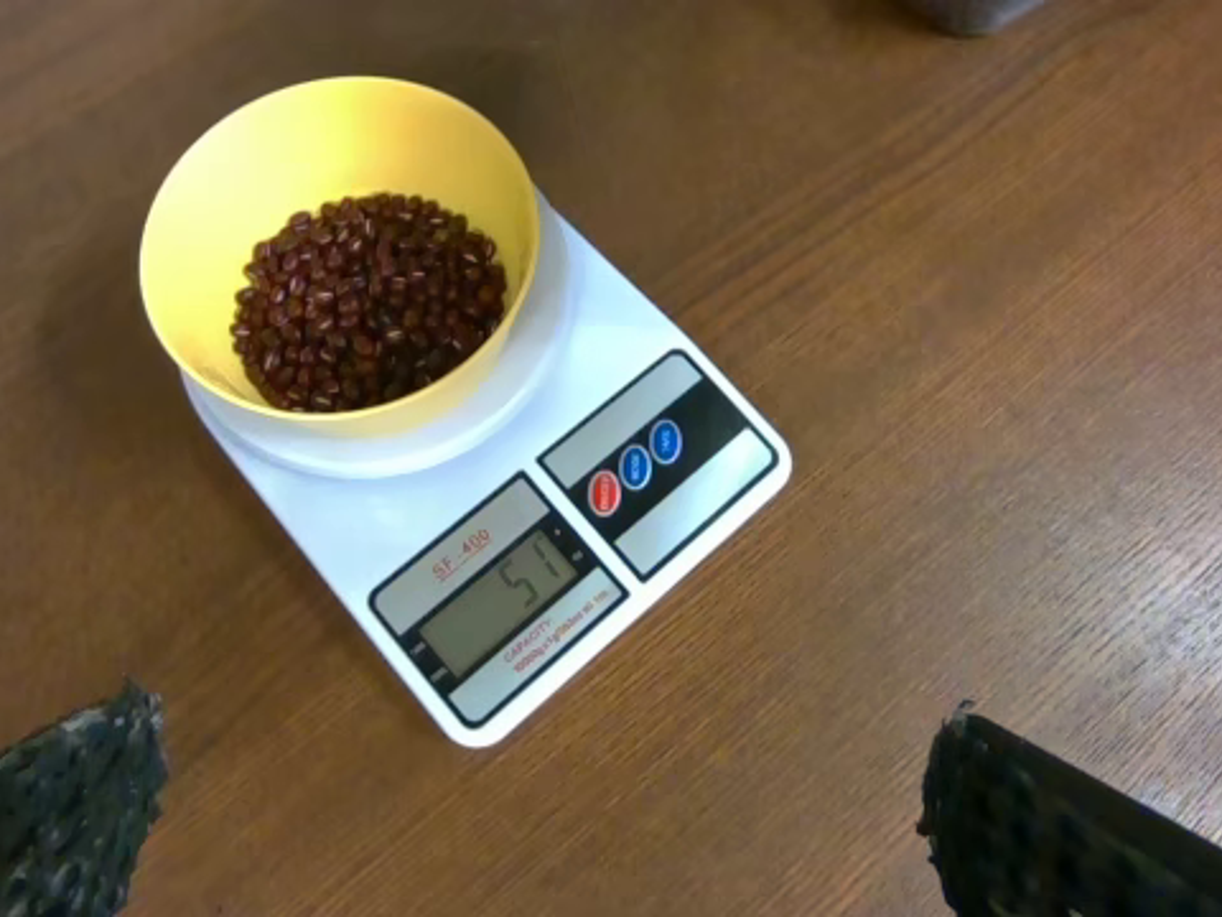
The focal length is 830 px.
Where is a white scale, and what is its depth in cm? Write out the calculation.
Position in the image: (507, 526)
Opposite edges: (324, 576), (654, 308)
Span in pixels = sqrt((654 - 324)^2 + (576 - 308)^2) = 425 px
Real span: about 15.1 cm
Depth = focal length * real span / span in pixels = 830 * 15.1 / 425 = 29.5 cm
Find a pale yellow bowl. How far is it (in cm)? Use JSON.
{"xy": [355, 136], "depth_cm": 28.1}
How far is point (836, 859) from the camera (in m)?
0.26
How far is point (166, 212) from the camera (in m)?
0.25
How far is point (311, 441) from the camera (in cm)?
26.3
